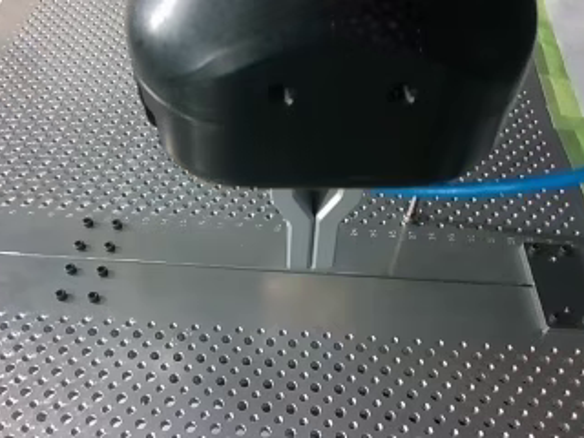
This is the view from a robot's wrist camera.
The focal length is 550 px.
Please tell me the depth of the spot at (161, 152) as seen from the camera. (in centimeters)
Maybe 65.2cm.
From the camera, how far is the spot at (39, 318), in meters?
Approximately 0.495m.
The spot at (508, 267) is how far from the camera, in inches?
Estimated at 22.1in.
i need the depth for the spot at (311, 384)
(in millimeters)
The spot at (311, 384) sits about 467mm away.
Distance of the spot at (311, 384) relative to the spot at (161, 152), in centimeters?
Close to 33.3cm.
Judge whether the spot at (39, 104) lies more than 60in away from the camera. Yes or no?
No.
